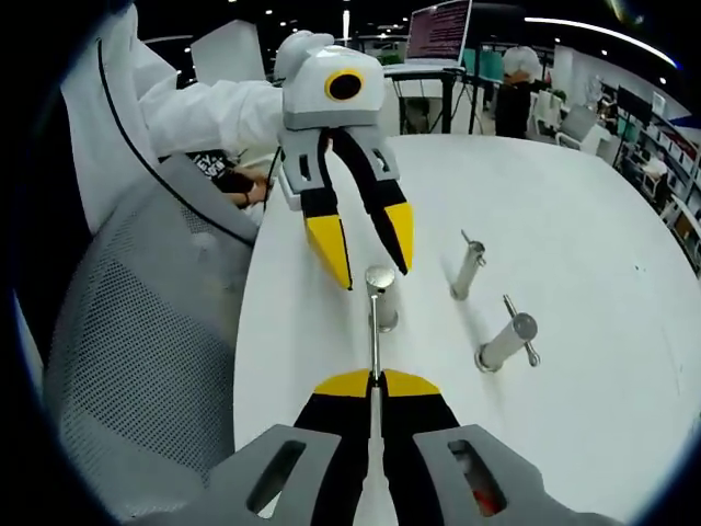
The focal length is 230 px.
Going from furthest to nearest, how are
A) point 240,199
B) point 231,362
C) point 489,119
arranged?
point 489,119, point 240,199, point 231,362

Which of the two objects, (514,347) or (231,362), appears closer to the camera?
(514,347)

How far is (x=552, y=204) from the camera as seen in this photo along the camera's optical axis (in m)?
0.290

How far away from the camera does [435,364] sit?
0.168 m

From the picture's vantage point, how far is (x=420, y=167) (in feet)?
1.209

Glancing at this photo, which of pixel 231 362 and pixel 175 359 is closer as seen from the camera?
pixel 175 359

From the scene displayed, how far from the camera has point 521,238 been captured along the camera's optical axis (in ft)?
0.806

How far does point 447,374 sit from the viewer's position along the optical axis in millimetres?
161

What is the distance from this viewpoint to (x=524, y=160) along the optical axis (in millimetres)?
396

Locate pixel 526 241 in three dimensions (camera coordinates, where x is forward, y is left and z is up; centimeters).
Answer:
(24.2, -20.1, 3.4)

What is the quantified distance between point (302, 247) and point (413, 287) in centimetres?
13.6

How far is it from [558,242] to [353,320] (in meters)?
0.286

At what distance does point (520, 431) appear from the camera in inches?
4.64

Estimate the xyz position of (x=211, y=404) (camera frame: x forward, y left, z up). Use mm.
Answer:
(165, 154, -136)

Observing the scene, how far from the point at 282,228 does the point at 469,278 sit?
23.5 cm

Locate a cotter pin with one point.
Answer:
(375, 339)

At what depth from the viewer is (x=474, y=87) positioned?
1166 millimetres

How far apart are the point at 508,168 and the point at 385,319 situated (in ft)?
1.327
